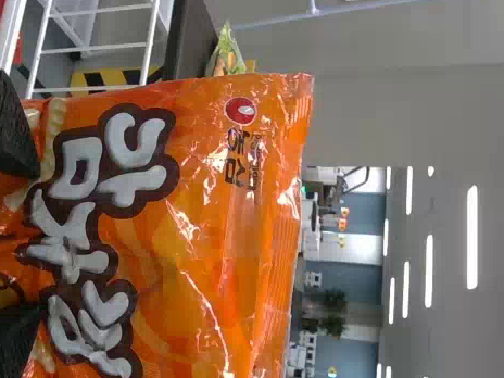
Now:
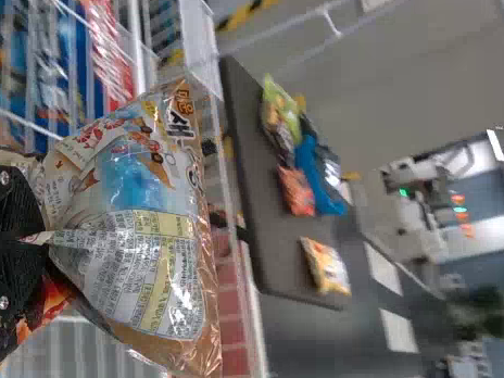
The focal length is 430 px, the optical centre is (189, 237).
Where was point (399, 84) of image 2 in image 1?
[350, 90]
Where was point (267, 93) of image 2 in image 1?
[220, 46]
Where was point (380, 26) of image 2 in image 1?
[356, 22]
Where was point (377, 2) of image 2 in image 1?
out of view
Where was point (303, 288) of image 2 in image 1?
hidden
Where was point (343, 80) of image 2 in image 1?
[300, 64]
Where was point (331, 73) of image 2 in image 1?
[291, 51]
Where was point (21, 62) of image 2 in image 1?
out of view
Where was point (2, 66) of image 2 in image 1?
out of view
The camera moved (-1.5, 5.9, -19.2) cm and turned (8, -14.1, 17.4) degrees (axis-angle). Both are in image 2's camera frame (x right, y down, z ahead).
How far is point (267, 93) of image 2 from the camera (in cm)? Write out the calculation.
In image 1: (220, 46)
Lens distortion: small
With the camera's turn undone = (220, 46) rotated by (-8, 14.1, -17.4) degrees = (275, 92)
Shift in x = 275 − 267 = 8 px, too small to triangulate
Depth ≈ 146.2 cm
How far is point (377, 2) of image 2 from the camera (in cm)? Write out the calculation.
In image 1: out of view, so can't triangulate
Depth ≈ 162.8 cm
